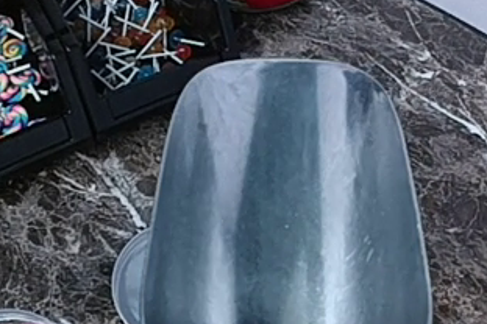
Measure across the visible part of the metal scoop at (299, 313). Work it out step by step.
True span ≈ 5.6 cm
Edge pixels: (142, 313), (430, 313)
Span in the image = 430 - 142 = 288 px
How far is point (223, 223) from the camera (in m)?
0.123
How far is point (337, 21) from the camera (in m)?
0.484
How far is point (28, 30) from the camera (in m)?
0.347
